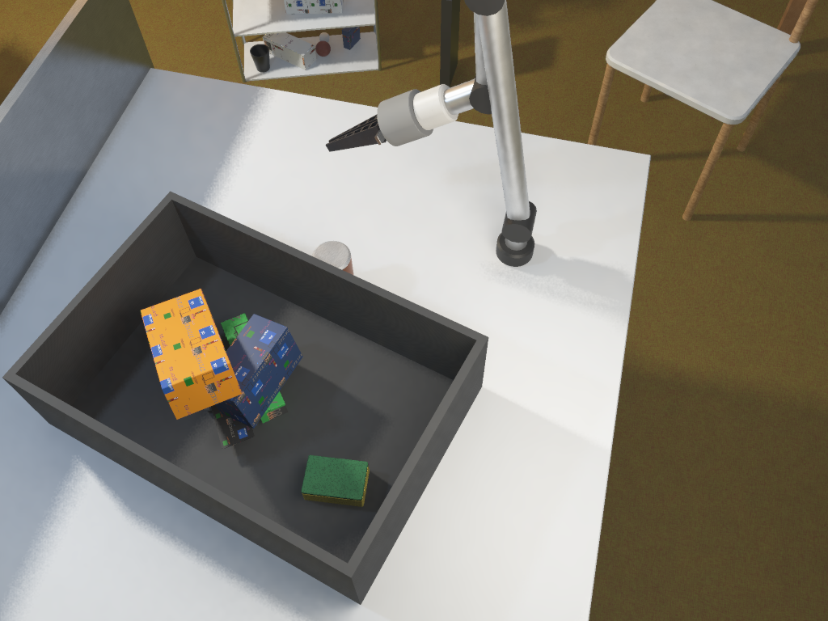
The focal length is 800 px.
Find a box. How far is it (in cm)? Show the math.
Position in the image: (259, 368)
Opposite edges: (223, 413), (283, 326)
Span in the image = √((283 − 223)² + (413 − 326)²) = 106 px
Actual span ≈ 16.6 cm
Distance = focal length × actual span / span in the image = 800 × 16.6 / 106 = 125.3 cm
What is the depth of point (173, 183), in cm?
158.3
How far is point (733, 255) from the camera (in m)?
2.507
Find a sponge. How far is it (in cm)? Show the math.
Position in the image: (335, 480)
Opposite edges: (304, 476), (366, 484)
Span in the image = √((366 − 304)² + (484 − 476)²) = 63 px
Actual span ≈ 9.6 cm
Distance = focal length × actual span / span in the image = 800 × 9.6 / 63 = 121.9 cm
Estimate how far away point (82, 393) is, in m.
1.343
